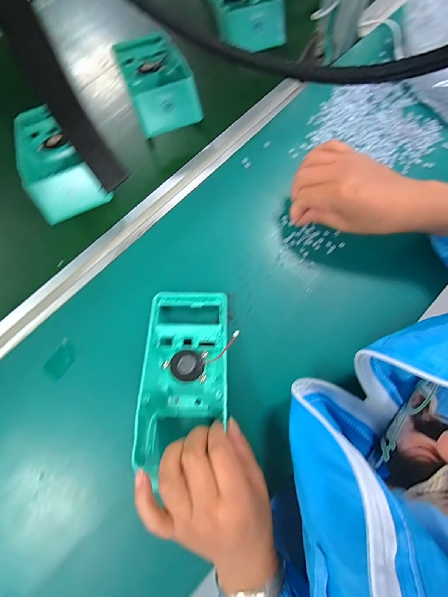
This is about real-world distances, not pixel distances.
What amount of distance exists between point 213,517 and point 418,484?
0.15 m

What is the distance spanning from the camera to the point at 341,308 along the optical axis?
0.34 metres

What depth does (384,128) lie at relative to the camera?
1.290 ft

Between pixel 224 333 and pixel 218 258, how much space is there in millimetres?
102

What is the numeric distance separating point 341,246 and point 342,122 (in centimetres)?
18.0

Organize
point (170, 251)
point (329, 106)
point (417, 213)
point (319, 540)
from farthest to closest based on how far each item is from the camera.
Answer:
point (329, 106), point (170, 251), point (417, 213), point (319, 540)

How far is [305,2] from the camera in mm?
474

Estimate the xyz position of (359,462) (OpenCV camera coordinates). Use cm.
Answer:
(8.8, 10.7, 19.4)

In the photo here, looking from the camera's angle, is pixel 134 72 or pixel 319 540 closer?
pixel 319 540

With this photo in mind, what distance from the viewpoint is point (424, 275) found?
34.0 cm

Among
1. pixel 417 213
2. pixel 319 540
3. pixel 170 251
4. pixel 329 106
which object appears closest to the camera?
pixel 319 540

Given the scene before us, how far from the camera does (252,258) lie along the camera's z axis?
35.4cm

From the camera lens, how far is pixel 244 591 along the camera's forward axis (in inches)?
9.64

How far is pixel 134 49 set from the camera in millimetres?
428

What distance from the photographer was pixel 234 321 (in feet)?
1.10

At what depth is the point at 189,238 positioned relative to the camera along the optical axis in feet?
1.20

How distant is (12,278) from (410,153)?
1.02 meters

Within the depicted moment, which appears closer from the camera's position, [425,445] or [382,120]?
[425,445]

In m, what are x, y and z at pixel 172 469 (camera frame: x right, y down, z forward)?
(-0.040, 0.133, 0.230)

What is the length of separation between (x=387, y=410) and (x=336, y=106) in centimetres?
38.3

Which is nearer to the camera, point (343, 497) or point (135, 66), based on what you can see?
point (343, 497)

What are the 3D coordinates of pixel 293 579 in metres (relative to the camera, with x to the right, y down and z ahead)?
(0.060, 0.243, 0.258)

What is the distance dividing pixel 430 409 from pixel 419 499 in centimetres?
6.7
